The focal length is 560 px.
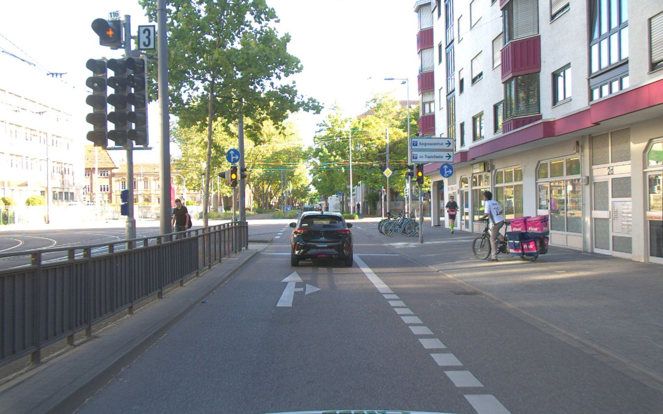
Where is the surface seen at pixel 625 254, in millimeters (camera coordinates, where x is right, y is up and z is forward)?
(7815, -1304, 15074)

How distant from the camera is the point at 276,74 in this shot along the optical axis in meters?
18.3

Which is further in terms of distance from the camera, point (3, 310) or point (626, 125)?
point (626, 125)

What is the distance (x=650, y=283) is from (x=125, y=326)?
30.4 feet

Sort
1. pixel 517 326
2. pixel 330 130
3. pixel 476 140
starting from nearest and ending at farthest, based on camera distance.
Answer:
pixel 517 326 → pixel 476 140 → pixel 330 130

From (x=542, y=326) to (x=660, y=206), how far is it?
28.4 feet

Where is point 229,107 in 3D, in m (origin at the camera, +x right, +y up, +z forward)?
(-3.17, 2.71, 16.47)

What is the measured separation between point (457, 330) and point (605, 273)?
6498 mm

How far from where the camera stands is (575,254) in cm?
1608

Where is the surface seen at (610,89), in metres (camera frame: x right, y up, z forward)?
(7.64, 3.04, 15.55)

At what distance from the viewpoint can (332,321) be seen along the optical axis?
7.74m

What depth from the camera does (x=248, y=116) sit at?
1643 centimetres

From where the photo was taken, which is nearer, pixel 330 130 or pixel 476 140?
pixel 476 140

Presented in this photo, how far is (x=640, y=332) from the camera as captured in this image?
677 centimetres

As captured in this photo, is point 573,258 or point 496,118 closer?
point 573,258

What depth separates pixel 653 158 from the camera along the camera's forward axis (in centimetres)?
1374

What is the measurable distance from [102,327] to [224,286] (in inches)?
179

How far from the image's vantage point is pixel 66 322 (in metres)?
5.51

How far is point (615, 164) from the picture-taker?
15.4 meters

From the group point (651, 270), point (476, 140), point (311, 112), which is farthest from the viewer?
point (476, 140)

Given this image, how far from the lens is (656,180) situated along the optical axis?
14.0m

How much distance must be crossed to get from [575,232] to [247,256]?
412 inches

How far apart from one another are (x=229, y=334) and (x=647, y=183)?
38.3 ft
